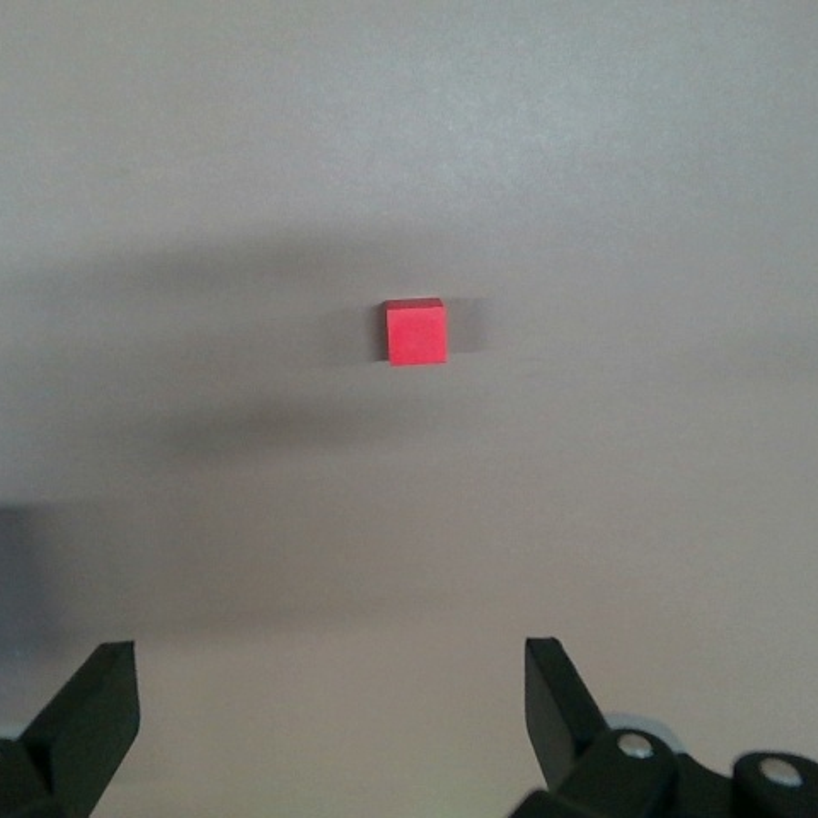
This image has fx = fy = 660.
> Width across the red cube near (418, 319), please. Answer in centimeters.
4 centimeters
